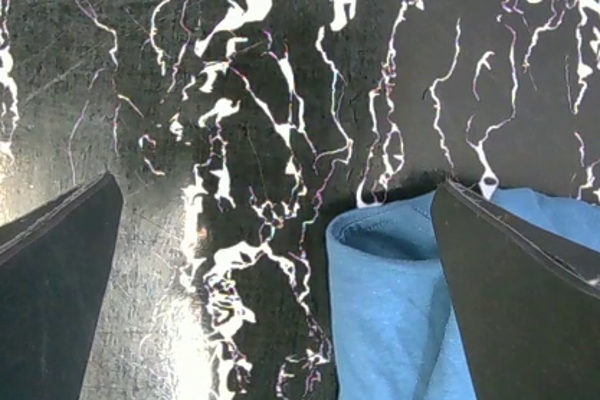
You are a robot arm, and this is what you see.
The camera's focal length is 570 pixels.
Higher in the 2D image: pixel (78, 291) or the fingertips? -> The fingertips.
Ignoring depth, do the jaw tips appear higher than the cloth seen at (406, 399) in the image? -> Yes.
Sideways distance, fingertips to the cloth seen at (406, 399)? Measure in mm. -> Right: 60 millimetres.
